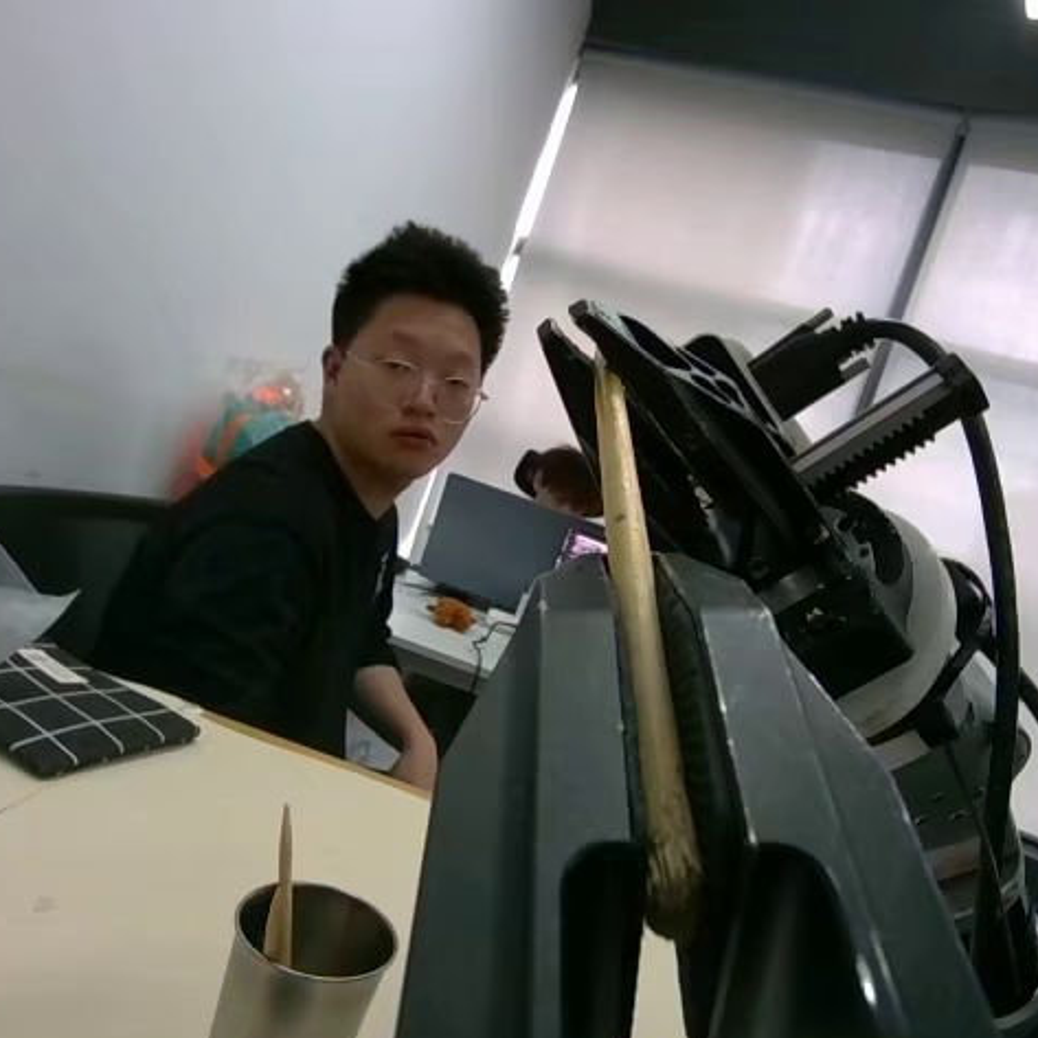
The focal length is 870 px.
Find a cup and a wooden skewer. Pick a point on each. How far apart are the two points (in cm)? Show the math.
Cup: at (308, 1008), depth ≈ 30.7 cm
Wooden skewer: at (615, 437), depth ≈ 11.2 cm
Difference in the image plane ≈ 20.8 cm
Depth difference = 30.7 − 11.2 = 19.5 cm
Straight-line distance = √(difference in the image plane² + depth difference²) = √(20.8² + 19.5²) = 28.5 cm
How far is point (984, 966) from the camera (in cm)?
27.0
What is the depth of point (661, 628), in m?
0.082
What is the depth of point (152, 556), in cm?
91.4
